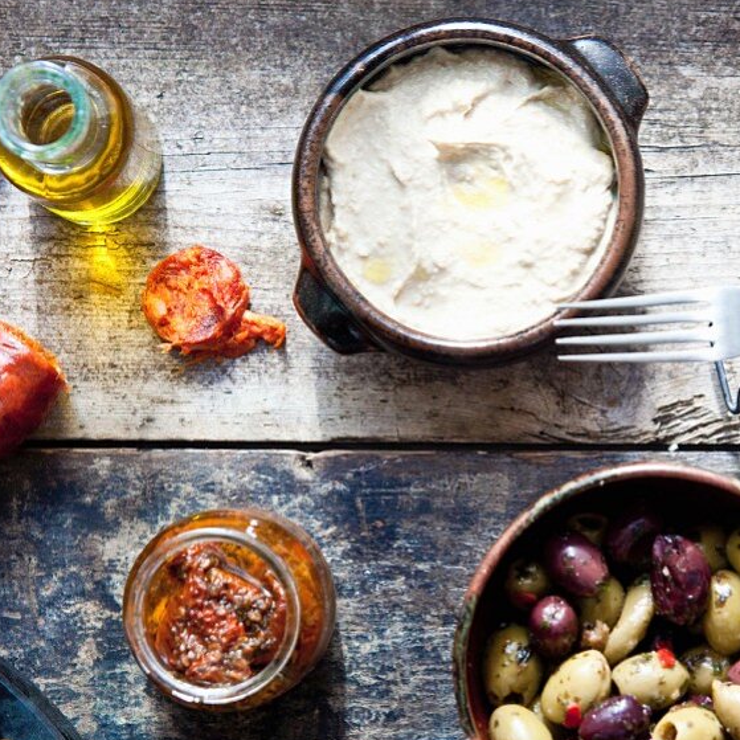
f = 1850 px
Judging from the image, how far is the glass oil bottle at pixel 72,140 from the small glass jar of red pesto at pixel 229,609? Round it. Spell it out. Seventeen centimetres.
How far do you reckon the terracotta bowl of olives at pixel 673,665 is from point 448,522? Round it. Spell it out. Eleven centimetres.
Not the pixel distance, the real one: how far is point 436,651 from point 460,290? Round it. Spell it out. Fourteen centimetres.
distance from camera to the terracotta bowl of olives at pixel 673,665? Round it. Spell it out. Sixty-one centimetres.
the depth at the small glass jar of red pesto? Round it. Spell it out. Sixty-two centimetres.
